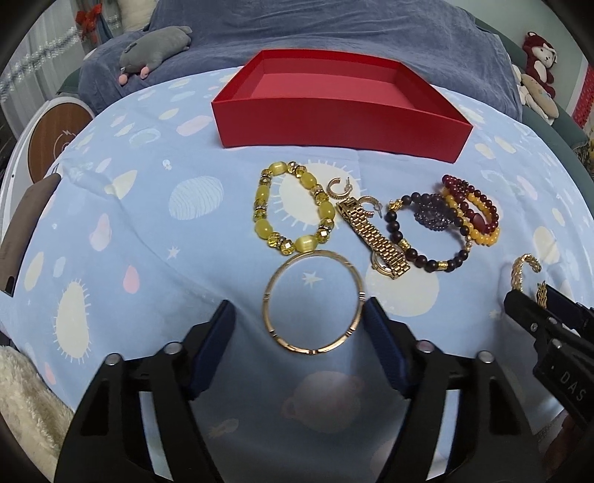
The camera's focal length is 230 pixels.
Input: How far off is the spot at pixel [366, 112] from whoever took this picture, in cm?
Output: about 16.0 cm
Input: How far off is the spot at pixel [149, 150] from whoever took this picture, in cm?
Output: about 20.8 cm
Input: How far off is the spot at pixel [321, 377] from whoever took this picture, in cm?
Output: about 10.1 cm
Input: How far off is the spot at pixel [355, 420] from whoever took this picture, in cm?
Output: about 8.7 cm
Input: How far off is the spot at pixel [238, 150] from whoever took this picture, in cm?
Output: about 19.6 cm
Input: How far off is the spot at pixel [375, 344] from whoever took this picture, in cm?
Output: about 9.5 cm
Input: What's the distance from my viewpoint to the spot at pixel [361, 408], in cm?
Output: about 9.1 cm
